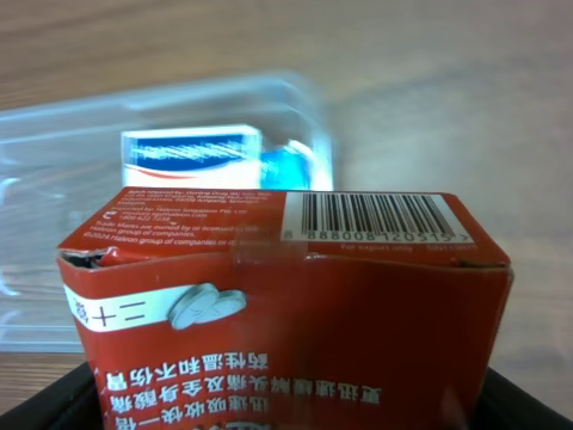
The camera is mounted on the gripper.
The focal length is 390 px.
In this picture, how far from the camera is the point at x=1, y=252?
about 33.0cm
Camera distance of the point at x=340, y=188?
about 27.7cm
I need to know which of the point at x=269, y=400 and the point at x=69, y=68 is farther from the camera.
the point at x=69, y=68
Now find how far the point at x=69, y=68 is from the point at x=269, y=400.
about 35.5cm
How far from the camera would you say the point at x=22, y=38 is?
about 33.7cm
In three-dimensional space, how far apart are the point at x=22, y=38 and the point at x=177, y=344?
about 39.5cm
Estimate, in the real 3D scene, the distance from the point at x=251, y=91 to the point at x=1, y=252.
about 25.8cm
